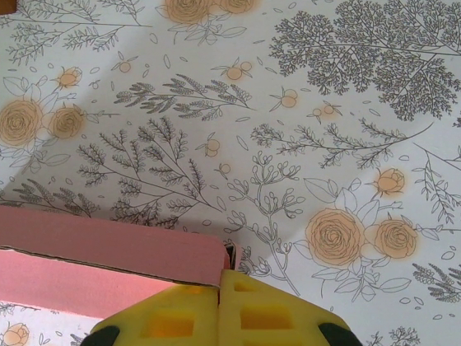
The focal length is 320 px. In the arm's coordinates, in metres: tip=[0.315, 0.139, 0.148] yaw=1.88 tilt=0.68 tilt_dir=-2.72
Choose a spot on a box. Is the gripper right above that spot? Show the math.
Box: pixel (81, 242)
Where the gripper would land: (234, 263)
Error right in the picture ≈ -0.037 m
Error up in the picture ≈ 0.014 m
Picture right, in the arm's axes = (cos(yaw), sin(yaw)) = (cos(1.88), sin(1.88)) = (-0.304, 0.953)
Picture up, in the arm's axes = (-sin(yaw), cos(yaw)) = (-0.953, -0.304)
Move = error right * picture right + error up * picture up = -0.037 * (-0.304, 0.953) + 0.014 * (-0.953, -0.304) = (-0.002, -0.040) m
Goal = tip + move = (0.315, 0.139) + (-0.002, -0.040) = (0.313, 0.099) m
Length of the move = sqrt((-0.002)^2 + (-0.040)^2) = 0.040 m
Lined up (within 0.02 m)? 0.040 >= 0.02, so no
